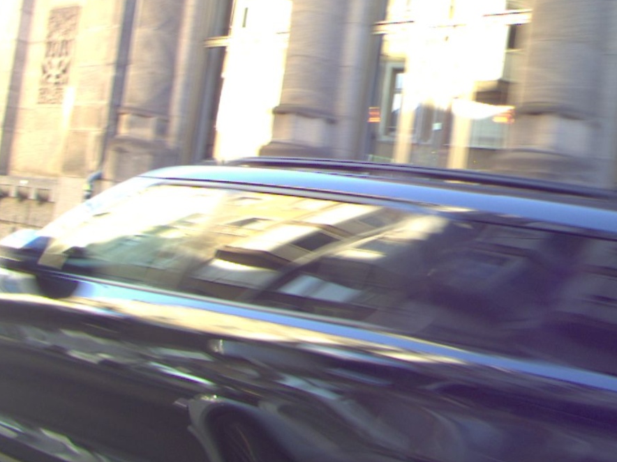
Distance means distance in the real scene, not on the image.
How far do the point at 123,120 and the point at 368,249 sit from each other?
928 cm

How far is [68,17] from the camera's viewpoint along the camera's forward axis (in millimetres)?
12273

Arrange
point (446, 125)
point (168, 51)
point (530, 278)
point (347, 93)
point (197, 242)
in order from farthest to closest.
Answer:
1. point (446, 125)
2. point (168, 51)
3. point (347, 93)
4. point (197, 242)
5. point (530, 278)

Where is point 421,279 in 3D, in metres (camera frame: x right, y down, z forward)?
(0.32, 0.13, 1.94)

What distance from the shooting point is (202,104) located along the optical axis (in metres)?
11.2

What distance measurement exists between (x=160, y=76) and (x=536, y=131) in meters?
6.39

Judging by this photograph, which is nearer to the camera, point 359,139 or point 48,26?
point 359,139

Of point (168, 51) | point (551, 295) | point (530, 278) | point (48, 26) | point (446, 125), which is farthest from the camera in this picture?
point (446, 125)

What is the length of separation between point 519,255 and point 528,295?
0.36 feet

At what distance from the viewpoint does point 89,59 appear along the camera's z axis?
11377 mm

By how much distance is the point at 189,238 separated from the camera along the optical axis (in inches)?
103

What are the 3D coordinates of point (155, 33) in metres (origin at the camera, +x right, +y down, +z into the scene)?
(-2.17, -2.80, 10.81)

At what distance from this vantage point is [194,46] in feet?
36.0

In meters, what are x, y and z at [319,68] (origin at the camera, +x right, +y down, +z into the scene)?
(0.16, -1.89, 8.51)

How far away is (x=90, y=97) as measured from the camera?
1127cm

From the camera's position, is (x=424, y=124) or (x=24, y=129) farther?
(x=424, y=124)

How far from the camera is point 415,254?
198 centimetres

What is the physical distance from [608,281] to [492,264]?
1.02 ft

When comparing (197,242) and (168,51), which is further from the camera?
(168,51)

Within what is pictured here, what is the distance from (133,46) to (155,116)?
1.08 m

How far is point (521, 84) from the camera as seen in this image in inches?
260

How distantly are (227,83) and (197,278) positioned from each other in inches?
332

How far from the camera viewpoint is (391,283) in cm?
200
